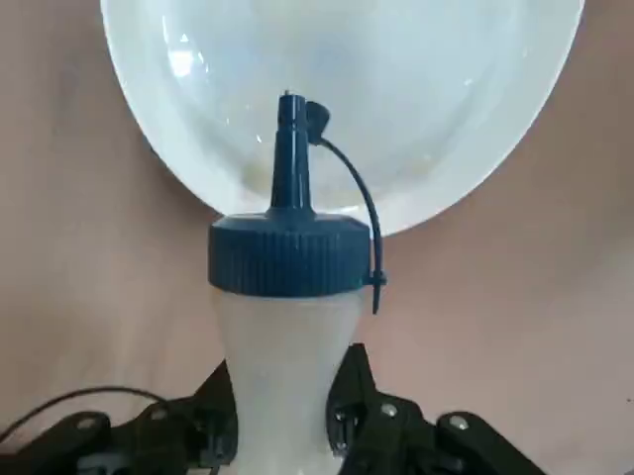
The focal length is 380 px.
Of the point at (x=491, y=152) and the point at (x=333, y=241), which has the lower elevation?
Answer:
The point at (x=491, y=152)
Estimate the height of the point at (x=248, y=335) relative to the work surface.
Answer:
About 10.7 cm
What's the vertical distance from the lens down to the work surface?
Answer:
About 17.6 cm
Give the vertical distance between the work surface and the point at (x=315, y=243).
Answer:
About 10.0 cm
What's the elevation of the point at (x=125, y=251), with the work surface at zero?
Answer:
About 0.0 cm
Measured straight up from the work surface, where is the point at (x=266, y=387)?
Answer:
About 11.5 cm
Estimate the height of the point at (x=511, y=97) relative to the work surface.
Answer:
About 1.5 cm
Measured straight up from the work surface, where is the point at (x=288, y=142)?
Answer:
About 6.9 cm
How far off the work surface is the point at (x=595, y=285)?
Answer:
About 0.0 cm
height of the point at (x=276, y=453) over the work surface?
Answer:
About 12.5 cm
